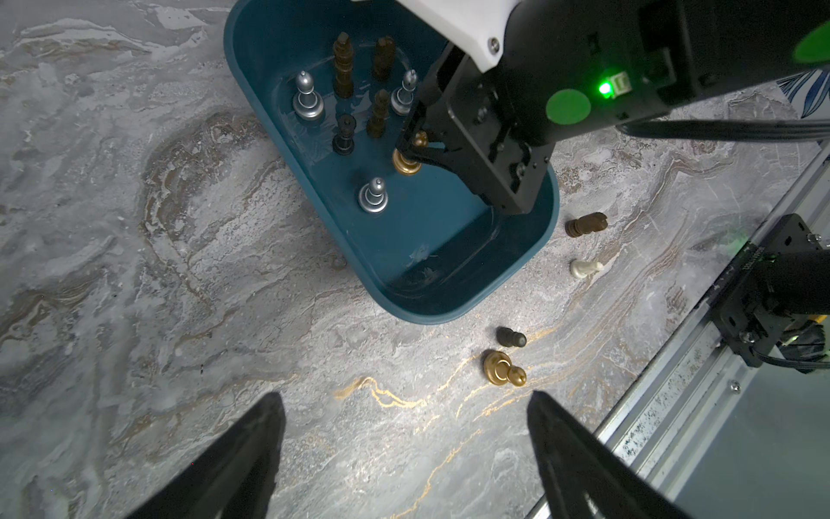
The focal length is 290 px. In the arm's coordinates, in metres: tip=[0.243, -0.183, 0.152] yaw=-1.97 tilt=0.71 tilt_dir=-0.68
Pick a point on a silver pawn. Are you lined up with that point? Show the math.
Silver pawn: at (307, 100)
Going straight down, the gripper lands at: (369, 353)
Error right in the picture: about -0.056 m
Error up in the picture: about 0.187 m
Picture right, in the arm's axes = (cos(yaw), sin(yaw)) = (cos(-1.97), sin(-1.97)) = (-0.389, -0.921)
Picture up, in the arm's axes = (-sin(yaw), cos(yaw)) = (0.921, -0.389)
Move = error right * picture right + error up * picture up = -0.056 * (-0.389, -0.921) + 0.187 * (0.921, -0.389) = (0.194, -0.021) m
Goal = tip + move = (0.243, -0.183) + (0.194, -0.021) = (0.437, -0.204) m
Length of the move = sqrt(0.194^2 + (-0.021)^2) = 0.195 m
Lined up (within 0.02 m)? 0.195 >= 0.02, so no
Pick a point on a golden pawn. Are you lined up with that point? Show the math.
Golden pawn: at (499, 370)
Going straight down, the gripper lands at: (369, 353)
Error right in the picture: about 0.106 m
Error up in the picture: about -0.015 m
Picture right, in the arm's axes = (cos(yaw), sin(yaw)) = (cos(-1.97), sin(-1.97)) = (-0.389, -0.921)
Picture up, in the arm's axes = (-sin(yaw), cos(yaw)) = (0.921, -0.389)
Move = error right * picture right + error up * picture up = 0.106 * (-0.389, -0.921) + (-0.015) * (0.921, -0.389) = (-0.055, -0.092) m
Goal = tip + move = (0.243, -0.183) + (-0.055, -0.092) = (0.188, -0.275) m
Length of the move = sqrt((-0.055)^2 + (-0.092)^2) = 0.107 m
Lined up (within 0.02 m)? 0.107 >= 0.02, so no
